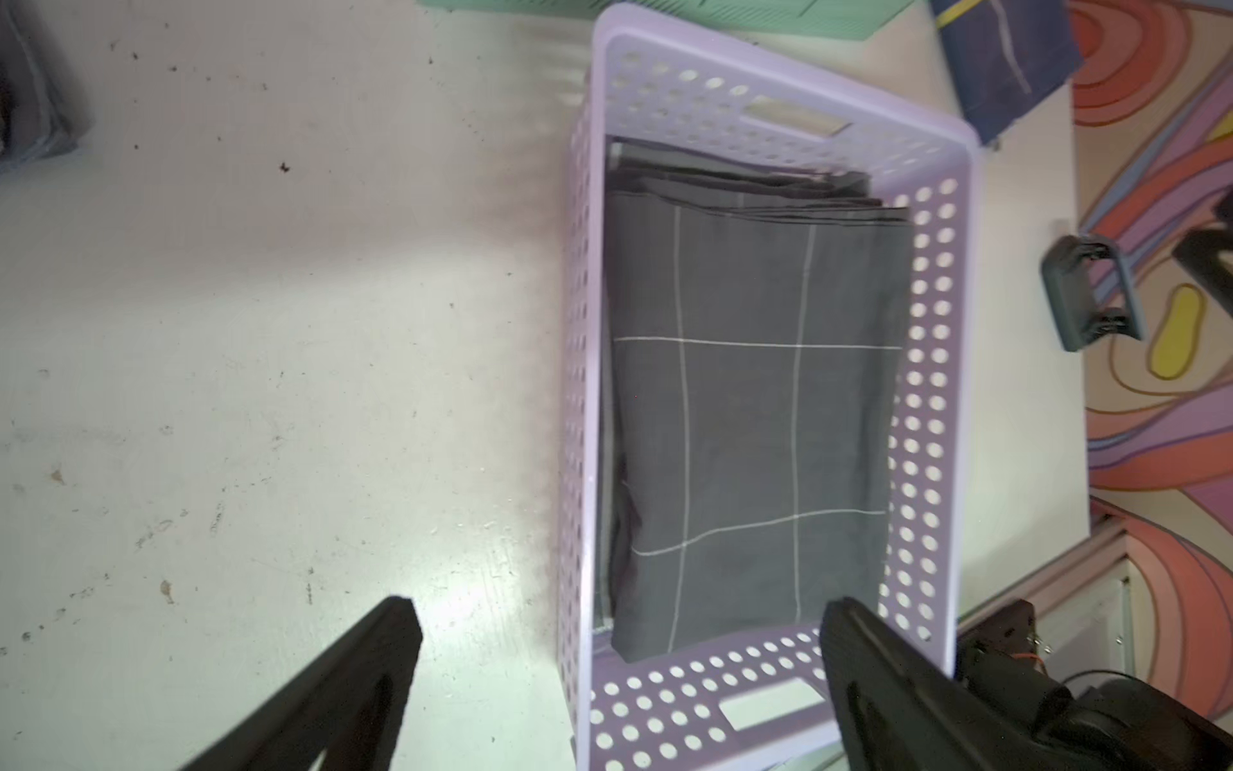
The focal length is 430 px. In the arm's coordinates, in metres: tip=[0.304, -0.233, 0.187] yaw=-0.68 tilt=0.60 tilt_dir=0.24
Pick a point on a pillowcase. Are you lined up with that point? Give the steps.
Pillowcase: pixel (755, 414)
Spot straight below the gripper: (507, 473)
Gap right in the image ≈ 0.133 m
Gap up in the image ≈ 0.031 m
Image right, in the arm's axes = (cos(yaw), sin(yaw)) = (cos(-0.68), sin(-0.68)) = (0.778, -0.629)
Image up, in the arm's axes = (-sin(yaw), cos(yaw)) = (0.629, 0.778)
Move = gap right × image right + gap up × image up = 0.133 × (0.778, -0.629) + 0.031 × (0.629, 0.778) = (0.123, -0.060) m
Goal = tip + move = (0.304, -0.233) + (0.123, -0.060) = (0.427, -0.293) m
Length of the move = √(0.123² + (-0.060)²) = 0.137 m
Lined up (within 0.02 m)? 0.137 ≥ 0.02, so no
